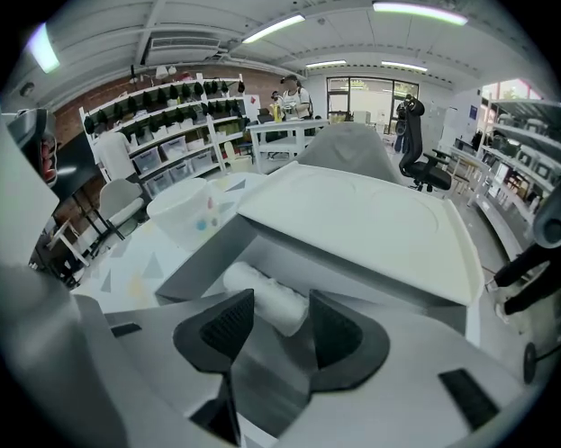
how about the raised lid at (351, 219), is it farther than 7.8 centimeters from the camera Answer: Yes.
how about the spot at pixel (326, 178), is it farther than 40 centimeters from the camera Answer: No.
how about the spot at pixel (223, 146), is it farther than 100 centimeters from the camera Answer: Yes.
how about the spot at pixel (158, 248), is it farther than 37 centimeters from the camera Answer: No.
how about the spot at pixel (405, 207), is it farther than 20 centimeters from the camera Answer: No.
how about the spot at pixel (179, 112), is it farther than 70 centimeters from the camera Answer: Yes.
